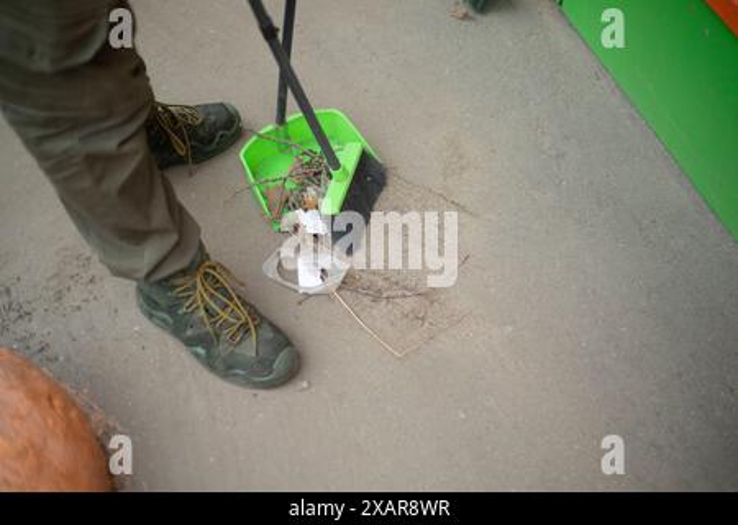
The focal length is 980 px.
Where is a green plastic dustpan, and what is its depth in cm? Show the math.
Position in the image: (282, 156)
Endpoints: (245, 168), (366, 143)
Apparent span = √((366 - 245)² + (168 - 143)²) = 124 px
Real span ≈ 22.4 cm
Depth = focal length · real span / apparent span = 980 · 22.4 / 124 = 177.0 cm
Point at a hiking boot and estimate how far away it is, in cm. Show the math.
Position in the image: (218, 325)
Endpoints: (140, 283), (289, 378)
Apparent span = √((289 - 140)² + (378 - 283)²) = 177 px
Real span ≈ 28.4 cm
Depth = focal length · real span / apparent span = 980 · 28.4 / 177 = 157.2 cm
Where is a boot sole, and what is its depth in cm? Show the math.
Position in the image: (241, 381)
Endpoints: (138, 307), (289, 379)
Apparent span = √((289 - 138)² + (379 - 307)²) = 167 px
Real span ≈ 26.7 cm
Depth = focal length · real span / apparent span = 980 · 26.7 / 167 = 156.7 cm
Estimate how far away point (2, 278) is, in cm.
171.9
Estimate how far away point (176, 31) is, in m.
2.078
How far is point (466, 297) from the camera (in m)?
1.680
